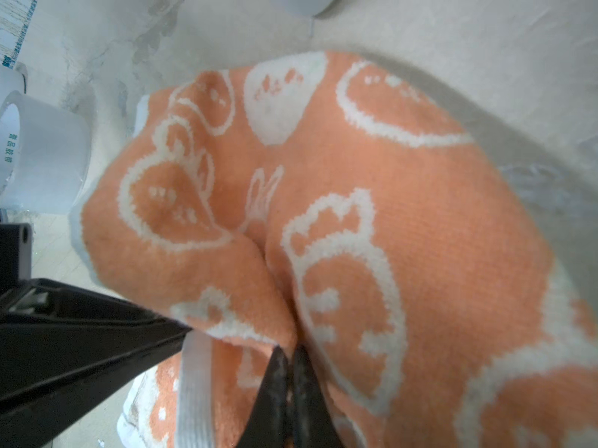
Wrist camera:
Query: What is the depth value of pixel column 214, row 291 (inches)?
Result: 3.4 inches
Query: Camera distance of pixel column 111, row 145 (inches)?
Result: 8.4 inches
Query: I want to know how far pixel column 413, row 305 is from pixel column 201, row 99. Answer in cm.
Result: 11.4 centimetres
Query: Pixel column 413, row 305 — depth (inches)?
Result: 2.8 inches
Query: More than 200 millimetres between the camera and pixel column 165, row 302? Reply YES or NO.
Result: NO
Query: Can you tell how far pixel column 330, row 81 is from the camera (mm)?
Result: 98 millimetres
